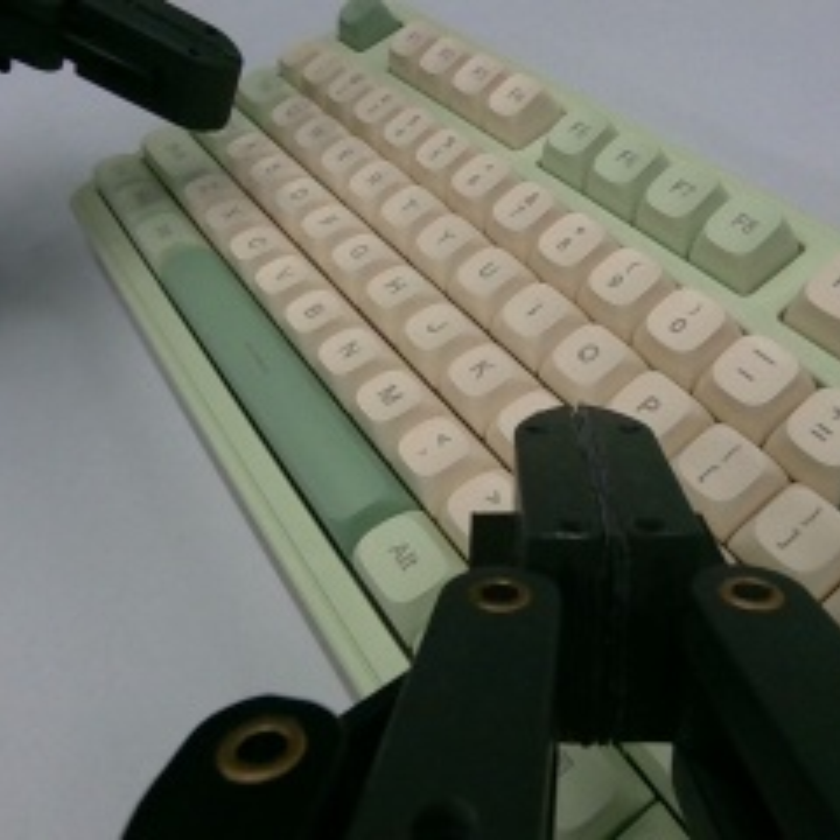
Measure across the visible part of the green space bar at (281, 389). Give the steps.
Physical span: about 1.7 cm
Edge pixels: (248, 412), (309, 371)
Span in pixels = sqrt((309 - 248)^2 + (412 - 371)^2) = 73 px
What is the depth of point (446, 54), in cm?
23.8
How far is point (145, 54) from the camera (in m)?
0.195
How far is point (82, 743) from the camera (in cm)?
16.4
